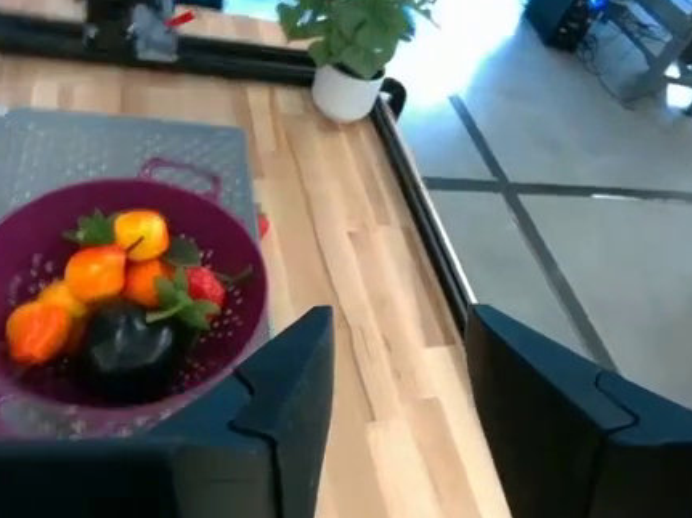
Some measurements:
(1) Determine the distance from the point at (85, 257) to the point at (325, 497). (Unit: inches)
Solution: approx. 11.0 in
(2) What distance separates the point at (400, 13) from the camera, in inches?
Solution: approx. 23.7 in
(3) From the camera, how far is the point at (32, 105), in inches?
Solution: approx. 24.3 in
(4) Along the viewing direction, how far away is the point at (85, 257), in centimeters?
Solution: approx. 29.3 cm
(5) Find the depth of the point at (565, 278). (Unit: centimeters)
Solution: approx. 206.8 cm
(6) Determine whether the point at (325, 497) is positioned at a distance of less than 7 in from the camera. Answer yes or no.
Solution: no
